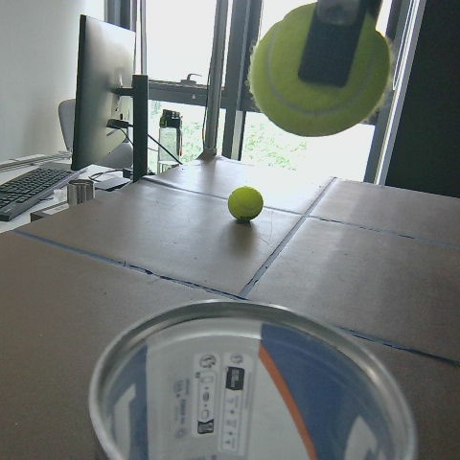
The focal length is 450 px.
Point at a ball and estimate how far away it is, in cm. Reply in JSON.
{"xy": [244, 203], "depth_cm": 83.0}
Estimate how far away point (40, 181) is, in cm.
129.2
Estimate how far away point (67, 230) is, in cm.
75.2
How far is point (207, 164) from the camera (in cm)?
130.2
